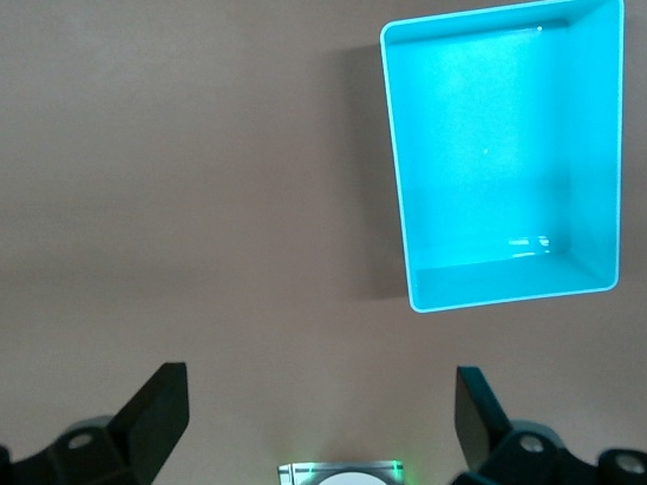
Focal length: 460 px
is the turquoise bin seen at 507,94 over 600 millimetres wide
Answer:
nope
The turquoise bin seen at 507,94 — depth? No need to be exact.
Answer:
564 millimetres
